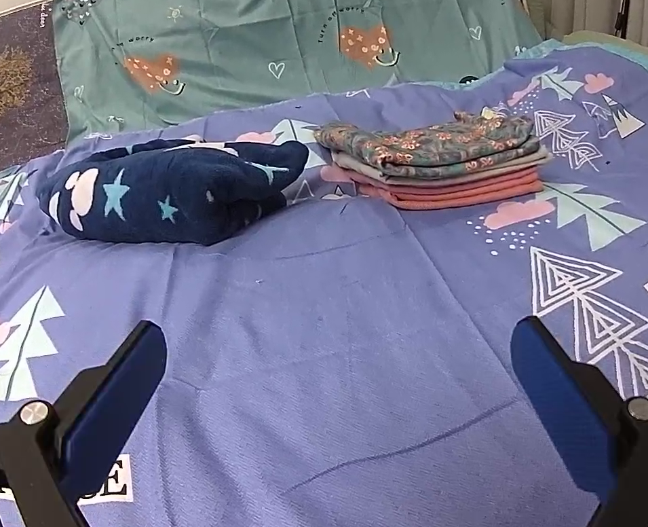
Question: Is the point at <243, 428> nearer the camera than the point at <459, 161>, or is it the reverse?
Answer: Looks like the point at <243, 428>.

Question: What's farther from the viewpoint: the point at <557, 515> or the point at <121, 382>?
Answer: The point at <557, 515> sits farther back.

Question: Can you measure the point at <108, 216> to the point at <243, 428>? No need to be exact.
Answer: roughly 32 centimetres

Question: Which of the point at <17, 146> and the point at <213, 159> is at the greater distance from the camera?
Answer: Probably the point at <17, 146>.

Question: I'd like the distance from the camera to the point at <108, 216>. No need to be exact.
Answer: About 45 centimetres from the camera.

